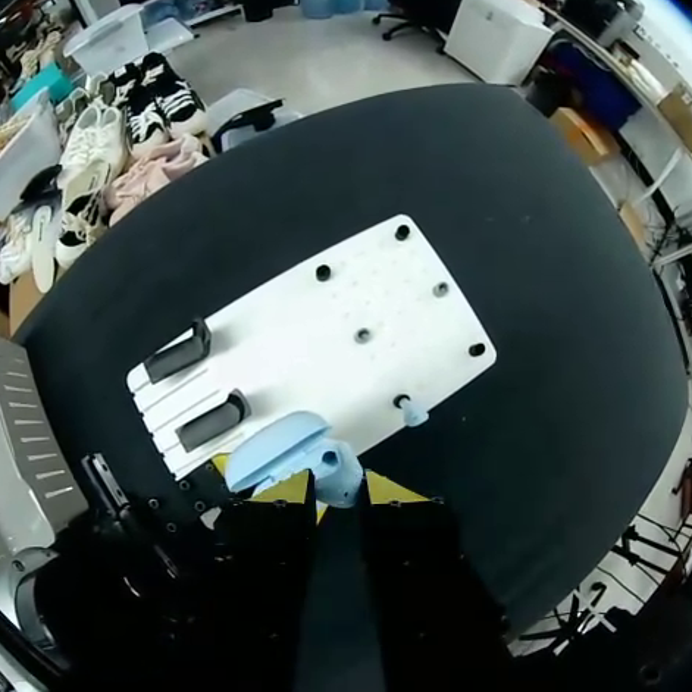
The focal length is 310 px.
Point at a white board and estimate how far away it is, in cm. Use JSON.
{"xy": [288, 350], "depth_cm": 24.3}
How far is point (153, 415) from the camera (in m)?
0.232
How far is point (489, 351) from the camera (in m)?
0.253
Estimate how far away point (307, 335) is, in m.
0.245
